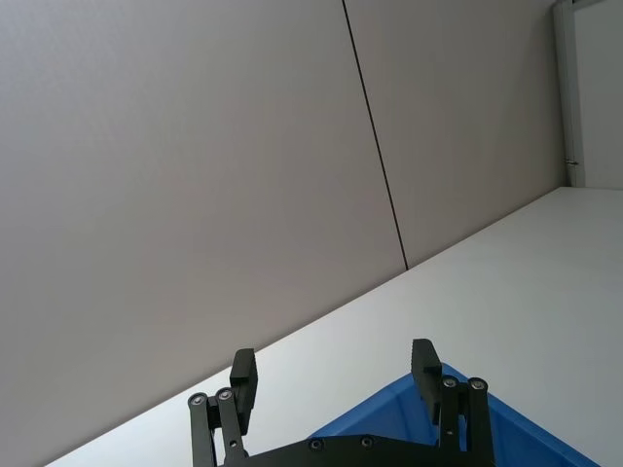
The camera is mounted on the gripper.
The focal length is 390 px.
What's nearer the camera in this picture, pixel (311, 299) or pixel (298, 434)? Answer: Looking at pixel (311, 299) and pixel (298, 434), the camera sits closer to pixel (298, 434).
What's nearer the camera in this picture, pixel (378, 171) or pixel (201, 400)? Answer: Looking at pixel (378, 171) and pixel (201, 400), the camera sits closer to pixel (201, 400).
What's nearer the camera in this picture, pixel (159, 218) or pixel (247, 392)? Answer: Looking at pixel (159, 218) and pixel (247, 392), the camera sits closer to pixel (247, 392).
